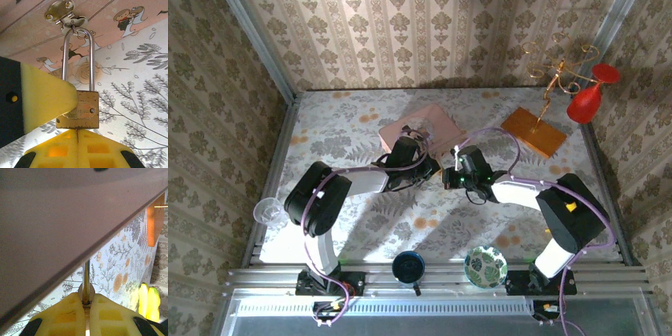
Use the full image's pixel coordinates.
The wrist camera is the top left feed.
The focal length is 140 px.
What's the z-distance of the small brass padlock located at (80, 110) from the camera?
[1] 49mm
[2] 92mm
2
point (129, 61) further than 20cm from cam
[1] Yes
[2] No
2
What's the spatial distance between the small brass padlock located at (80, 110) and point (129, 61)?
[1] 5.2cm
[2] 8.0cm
2
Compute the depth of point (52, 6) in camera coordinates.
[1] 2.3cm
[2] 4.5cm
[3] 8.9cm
3
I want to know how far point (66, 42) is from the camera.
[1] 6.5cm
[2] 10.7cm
2
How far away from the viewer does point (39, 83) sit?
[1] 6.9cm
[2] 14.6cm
1
